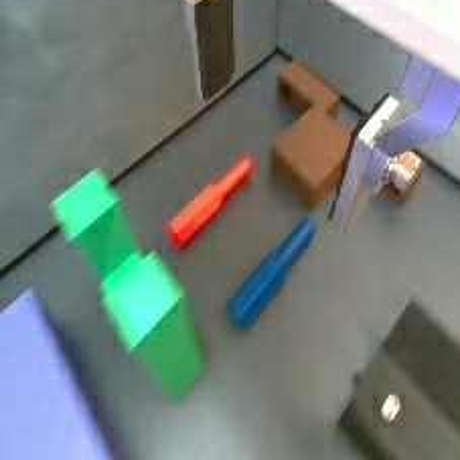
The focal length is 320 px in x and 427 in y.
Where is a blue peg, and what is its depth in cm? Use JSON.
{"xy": [270, 274], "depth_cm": 26.9}
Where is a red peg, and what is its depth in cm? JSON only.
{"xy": [209, 203], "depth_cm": 30.7}
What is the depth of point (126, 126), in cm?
34.1
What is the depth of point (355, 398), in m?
0.22
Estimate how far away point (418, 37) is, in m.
0.07
